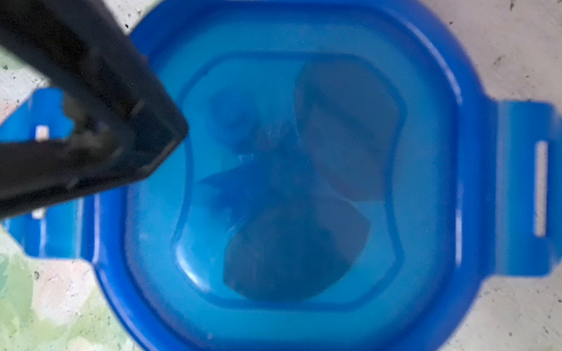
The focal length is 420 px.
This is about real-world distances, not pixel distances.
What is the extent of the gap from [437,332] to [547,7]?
0.690 feet

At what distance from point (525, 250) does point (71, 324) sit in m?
0.22

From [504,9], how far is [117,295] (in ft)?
0.78

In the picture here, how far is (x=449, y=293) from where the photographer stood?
10.4 cm

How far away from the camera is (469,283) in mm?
104

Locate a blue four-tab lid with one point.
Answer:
(301, 186)

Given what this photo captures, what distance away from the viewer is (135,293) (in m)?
0.10

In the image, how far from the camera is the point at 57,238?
0.10m

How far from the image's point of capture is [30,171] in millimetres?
66

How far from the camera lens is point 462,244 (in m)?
0.10

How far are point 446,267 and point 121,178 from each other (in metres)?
0.08

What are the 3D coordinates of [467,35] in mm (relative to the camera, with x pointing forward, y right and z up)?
(233, 104, 73)

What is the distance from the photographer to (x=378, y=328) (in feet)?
0.34

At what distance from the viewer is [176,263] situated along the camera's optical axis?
0.10 meters

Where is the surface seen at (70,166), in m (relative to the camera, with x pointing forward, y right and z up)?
(0.071, -0.036, 0.002)
